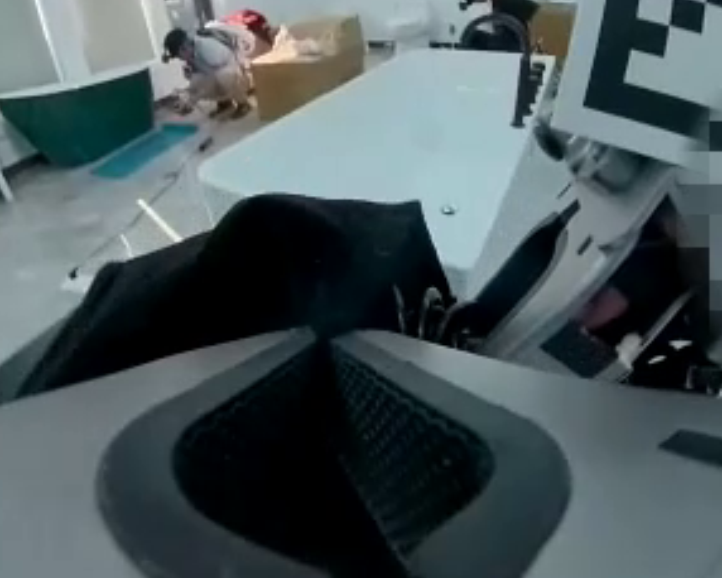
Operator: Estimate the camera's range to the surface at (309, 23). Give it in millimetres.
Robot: The surface at (309, 23) has a depth from the camera of 2376 millimetres.
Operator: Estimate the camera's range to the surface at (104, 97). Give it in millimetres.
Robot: The surface at (104, 97) has a depth from the camera of 2109 millimetres.
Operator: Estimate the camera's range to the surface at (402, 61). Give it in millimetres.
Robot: The surface at (402, 61) has a depth from the camera of 1505 millimetres.
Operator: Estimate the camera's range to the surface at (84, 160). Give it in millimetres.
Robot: The surface at (84, 160) has a depth from the camera of 2269 millimetres.
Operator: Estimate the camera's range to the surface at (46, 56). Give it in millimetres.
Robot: The surface at (46, 56) has a depth from the camera of 2106 millimetres.
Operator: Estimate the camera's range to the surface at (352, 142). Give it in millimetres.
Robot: The surface at (352, 142) has a depth from the camera of 1282 millimetres.
